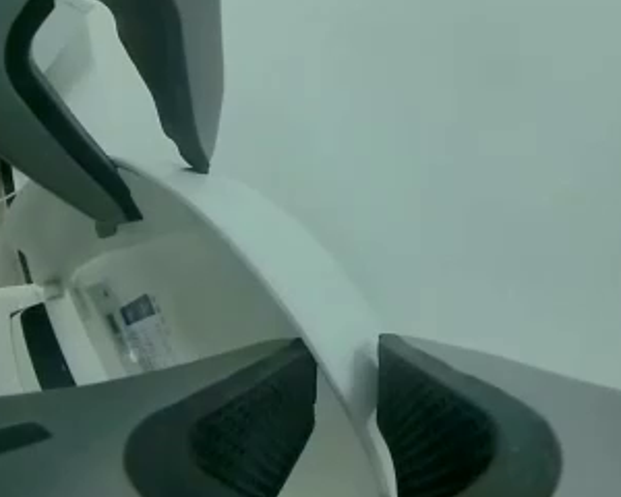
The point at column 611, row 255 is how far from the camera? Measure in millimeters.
328
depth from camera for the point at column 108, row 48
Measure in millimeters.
551
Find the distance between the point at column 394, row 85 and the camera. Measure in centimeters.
38.7
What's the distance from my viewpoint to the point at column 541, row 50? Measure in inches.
12.1
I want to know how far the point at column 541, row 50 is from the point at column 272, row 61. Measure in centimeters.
41.0
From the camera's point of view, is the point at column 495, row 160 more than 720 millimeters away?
No
